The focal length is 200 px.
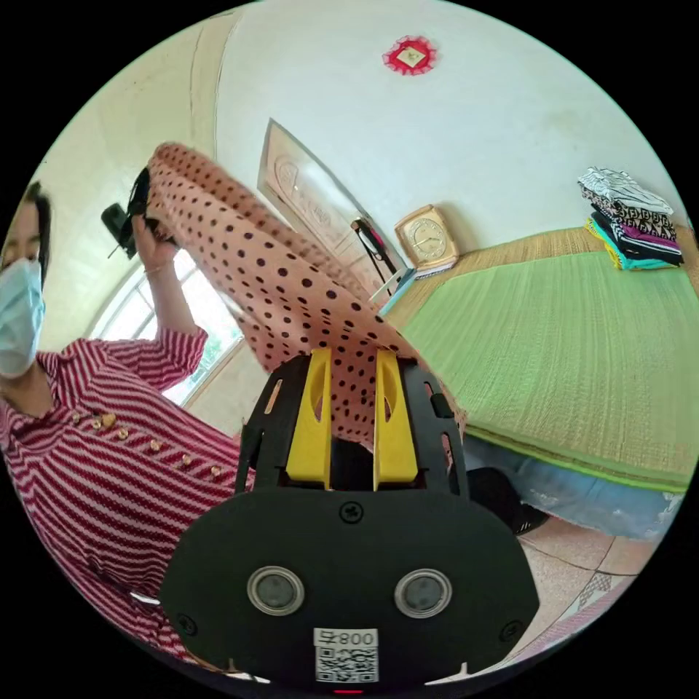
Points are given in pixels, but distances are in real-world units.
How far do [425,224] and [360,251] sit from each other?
2.682 feet

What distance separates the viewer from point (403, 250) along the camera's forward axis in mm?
1242

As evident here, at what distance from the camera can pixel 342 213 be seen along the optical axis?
56.90 inches

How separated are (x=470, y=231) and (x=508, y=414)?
1.045 metres

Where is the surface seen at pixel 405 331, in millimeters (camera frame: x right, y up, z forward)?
(253, 116, 915)

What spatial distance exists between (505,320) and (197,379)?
11.919 feet

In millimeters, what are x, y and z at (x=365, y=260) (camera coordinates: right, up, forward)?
(140, 909, 1799)

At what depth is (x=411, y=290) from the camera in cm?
121.8

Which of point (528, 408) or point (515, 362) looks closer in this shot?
point (528, 408)

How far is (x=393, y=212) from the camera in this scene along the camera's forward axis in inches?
44.83

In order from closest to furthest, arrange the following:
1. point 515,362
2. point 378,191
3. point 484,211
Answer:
1. point 515,362
2. point 484,211
3. point 378,191

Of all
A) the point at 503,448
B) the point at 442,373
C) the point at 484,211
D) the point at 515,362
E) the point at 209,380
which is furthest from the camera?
the point at 209,380

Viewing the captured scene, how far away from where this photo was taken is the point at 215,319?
2728 mm

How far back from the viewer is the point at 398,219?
3.799ft

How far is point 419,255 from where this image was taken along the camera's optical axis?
122.1 cm

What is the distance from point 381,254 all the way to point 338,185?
2.075 feet

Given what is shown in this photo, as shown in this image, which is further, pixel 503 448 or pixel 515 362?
pixel 515 362

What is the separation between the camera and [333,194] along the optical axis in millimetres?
1309

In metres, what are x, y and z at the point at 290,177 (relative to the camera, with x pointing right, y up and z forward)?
(-0.557, 1.663, 1.415)

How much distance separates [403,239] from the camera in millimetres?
1196

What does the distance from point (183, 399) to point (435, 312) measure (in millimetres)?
3606

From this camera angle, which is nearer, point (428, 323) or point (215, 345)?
point (428, 323)

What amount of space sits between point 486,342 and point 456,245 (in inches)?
31.16
